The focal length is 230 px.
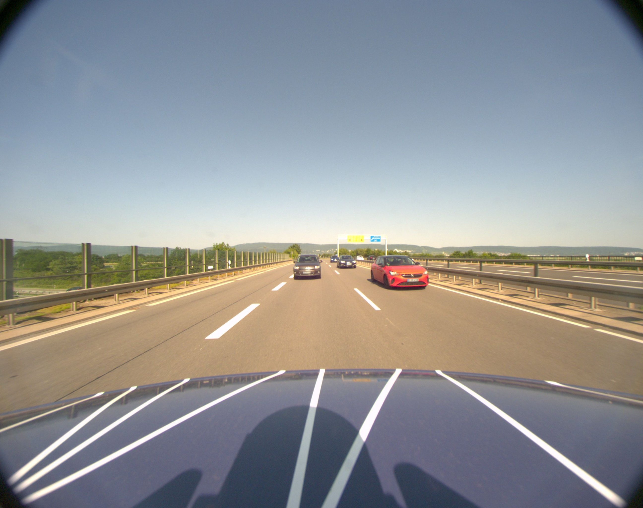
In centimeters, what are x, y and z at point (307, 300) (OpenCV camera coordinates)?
(-58, 163, 843)

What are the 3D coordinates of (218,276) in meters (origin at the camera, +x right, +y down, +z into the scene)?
(-7.26, 1.40, 15.72)

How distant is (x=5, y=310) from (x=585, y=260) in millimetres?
29461

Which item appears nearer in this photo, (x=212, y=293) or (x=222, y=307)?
(x=222, y=307)

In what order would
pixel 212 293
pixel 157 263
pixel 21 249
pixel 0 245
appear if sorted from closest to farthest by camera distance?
pixel 0 245
pixel 21 249
pixel 212 293
pixel 157 263

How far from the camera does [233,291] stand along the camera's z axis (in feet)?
37.0

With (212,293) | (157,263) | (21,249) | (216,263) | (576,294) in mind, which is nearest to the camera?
(576,294)

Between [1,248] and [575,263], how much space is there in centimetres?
3094

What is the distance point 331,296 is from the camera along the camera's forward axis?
9046 mm

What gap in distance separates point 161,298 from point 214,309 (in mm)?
3711

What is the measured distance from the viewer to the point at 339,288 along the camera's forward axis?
431 inches

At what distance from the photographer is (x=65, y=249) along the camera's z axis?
731 centimetres

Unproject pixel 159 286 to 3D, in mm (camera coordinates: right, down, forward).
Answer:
(-6865, 1244, 9492)

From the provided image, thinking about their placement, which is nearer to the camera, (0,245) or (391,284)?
(0,245)

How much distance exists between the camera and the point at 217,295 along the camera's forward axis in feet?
33.4

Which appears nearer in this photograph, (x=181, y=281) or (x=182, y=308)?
(x=182, y=308)

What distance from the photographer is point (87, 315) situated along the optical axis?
6.60 m

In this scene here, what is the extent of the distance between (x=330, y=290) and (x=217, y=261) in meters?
11.4

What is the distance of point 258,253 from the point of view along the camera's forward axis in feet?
97.5

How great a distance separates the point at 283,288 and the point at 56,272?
7837mm

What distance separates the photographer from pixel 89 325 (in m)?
5.97

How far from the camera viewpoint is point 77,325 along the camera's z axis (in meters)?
5.83

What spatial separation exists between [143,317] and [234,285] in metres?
6.84
